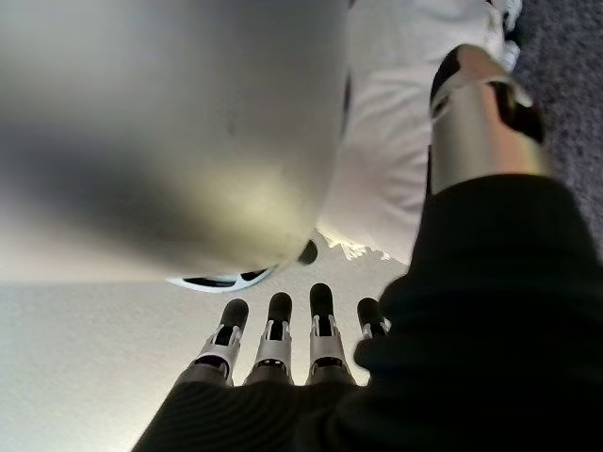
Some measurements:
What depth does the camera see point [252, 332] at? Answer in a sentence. The z-distance from the camera to point [252, 332] is 630 millimetres.
